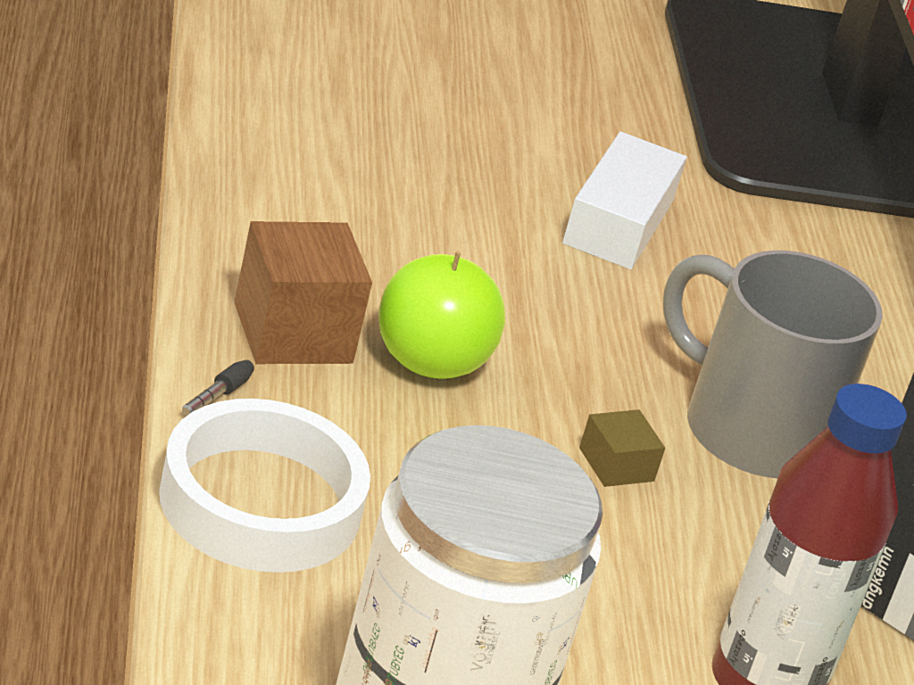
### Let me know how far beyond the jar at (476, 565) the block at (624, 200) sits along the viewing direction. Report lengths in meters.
0.41 m

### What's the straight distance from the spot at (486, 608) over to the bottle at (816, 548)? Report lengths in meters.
0.17 m

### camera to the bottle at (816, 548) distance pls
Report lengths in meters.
1.14 m

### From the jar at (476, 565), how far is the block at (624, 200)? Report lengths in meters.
0.45 m

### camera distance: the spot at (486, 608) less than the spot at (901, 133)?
Yep

